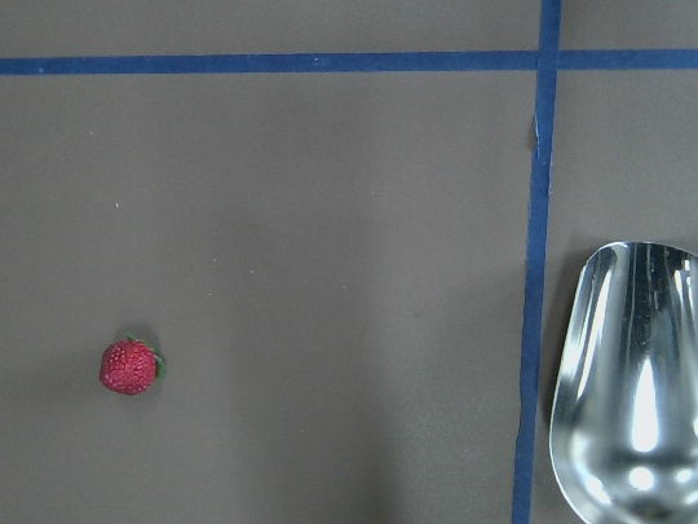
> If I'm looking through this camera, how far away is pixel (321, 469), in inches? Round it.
That's 14 inches.
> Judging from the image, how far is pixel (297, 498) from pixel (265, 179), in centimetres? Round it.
My estimate is 19 centimetres.
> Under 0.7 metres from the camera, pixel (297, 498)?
Yep
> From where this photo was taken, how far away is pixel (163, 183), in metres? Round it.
0.35 metres from the camera.
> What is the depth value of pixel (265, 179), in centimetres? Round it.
Somewhere near 34 centimetres.
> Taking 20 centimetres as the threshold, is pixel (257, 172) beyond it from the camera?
Yep
